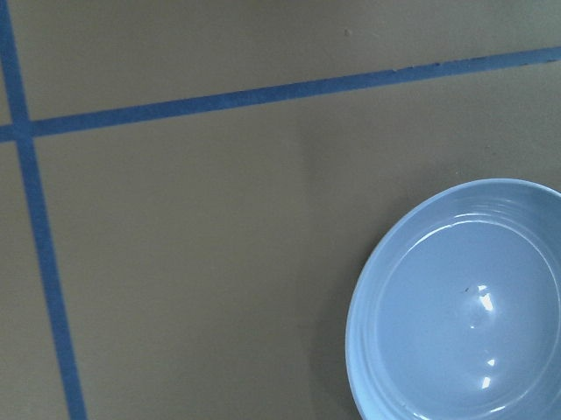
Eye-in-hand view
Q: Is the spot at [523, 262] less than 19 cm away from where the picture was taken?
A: no
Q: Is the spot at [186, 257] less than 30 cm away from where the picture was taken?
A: yes
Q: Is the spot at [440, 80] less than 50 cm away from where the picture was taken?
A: yes
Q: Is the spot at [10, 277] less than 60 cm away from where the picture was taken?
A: yes
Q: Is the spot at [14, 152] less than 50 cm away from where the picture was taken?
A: yes
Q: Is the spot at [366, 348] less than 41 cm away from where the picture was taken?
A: yes
